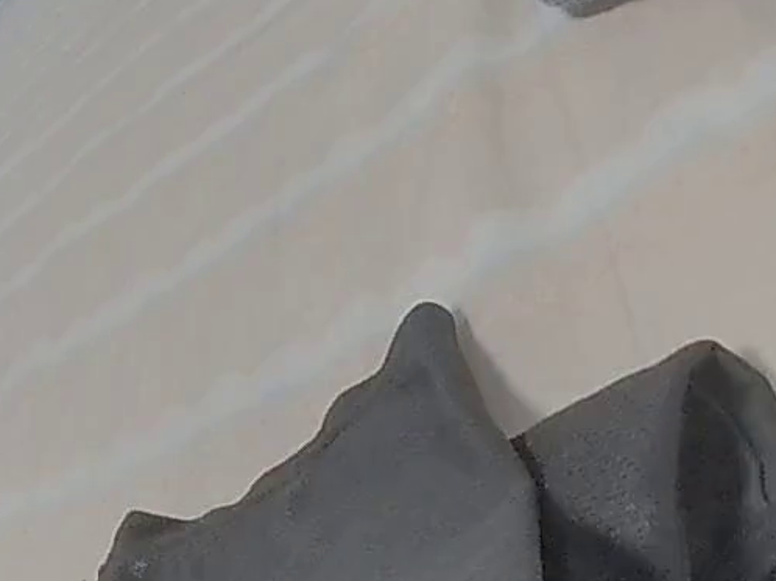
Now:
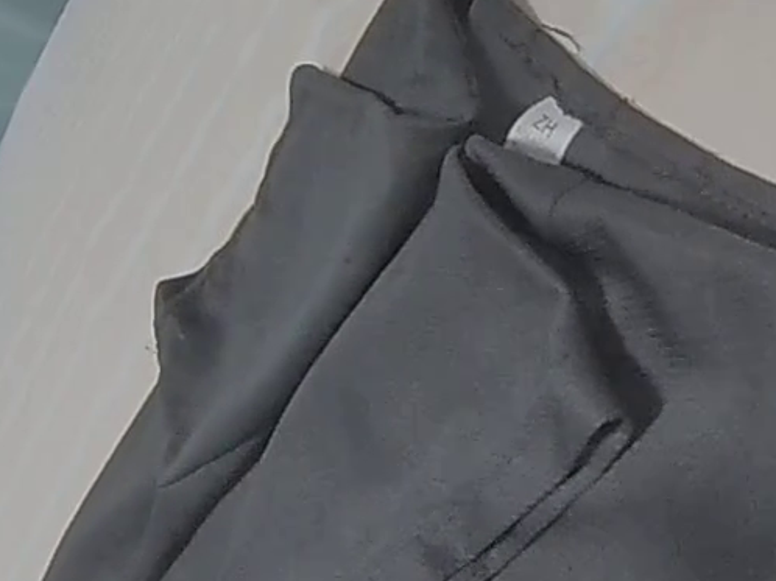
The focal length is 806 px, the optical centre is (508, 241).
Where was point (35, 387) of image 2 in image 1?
out of view
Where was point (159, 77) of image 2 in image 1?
[213, 72]
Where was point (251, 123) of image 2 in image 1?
[321, 300]
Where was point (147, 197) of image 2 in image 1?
[145, 256]
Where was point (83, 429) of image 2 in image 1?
out of view
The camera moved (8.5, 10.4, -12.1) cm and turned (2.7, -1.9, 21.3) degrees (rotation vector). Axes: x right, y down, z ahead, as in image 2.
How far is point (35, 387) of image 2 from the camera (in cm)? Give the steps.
Same point in image 1: out of view, so can't triangulate
Estimated depth ≈ 56.2 cm
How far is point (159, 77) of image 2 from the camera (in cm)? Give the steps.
Same point in image 1: (213, 72)
Lens distortion: too large to triangulate
Estimated depth ≈ 53.0 cm
